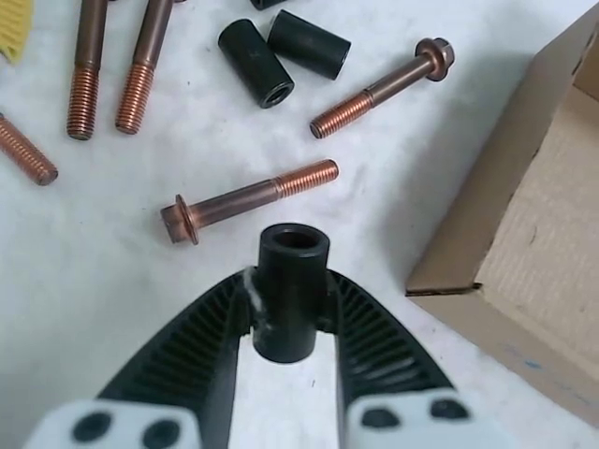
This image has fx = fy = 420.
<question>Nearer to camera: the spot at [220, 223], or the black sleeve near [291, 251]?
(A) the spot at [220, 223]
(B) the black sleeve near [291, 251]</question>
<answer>B</answer>
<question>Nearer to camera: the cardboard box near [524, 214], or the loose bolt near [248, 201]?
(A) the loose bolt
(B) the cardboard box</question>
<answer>A</answer>
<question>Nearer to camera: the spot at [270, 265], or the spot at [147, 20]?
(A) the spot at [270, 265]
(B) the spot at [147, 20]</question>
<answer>A</answer>
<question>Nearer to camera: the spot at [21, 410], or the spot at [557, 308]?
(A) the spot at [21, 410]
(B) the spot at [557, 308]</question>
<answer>A</answer>
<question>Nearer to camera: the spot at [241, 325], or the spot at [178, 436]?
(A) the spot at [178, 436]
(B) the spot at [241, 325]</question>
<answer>A</answer>
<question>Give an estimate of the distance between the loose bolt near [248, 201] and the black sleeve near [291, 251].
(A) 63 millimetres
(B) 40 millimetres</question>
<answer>A</answer>
